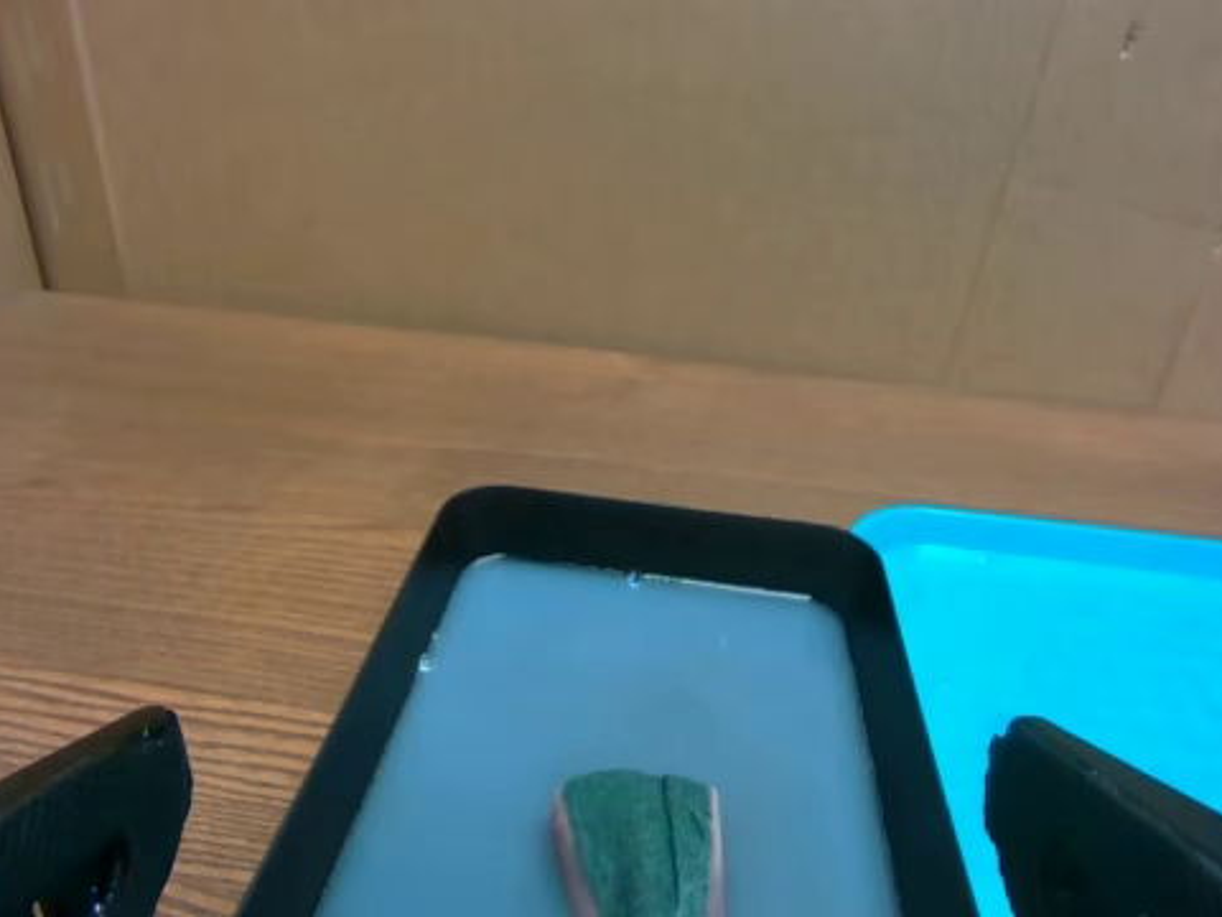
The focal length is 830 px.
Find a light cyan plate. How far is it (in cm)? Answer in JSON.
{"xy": [1202, 650], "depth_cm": 36.3}
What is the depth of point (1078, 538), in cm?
41.6
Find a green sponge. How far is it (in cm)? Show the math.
Location: (635, 818)
Edges: (556, 843), (719, 843)
Size in the image = 719 - 556 = 163 px
Real size ≈ 4.9 cm
Distance = focal length · real size / size in the image = 830 · 4.9 / 163 = 25.0 cm
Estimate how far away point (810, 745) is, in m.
0.30
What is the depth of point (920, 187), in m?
0.54
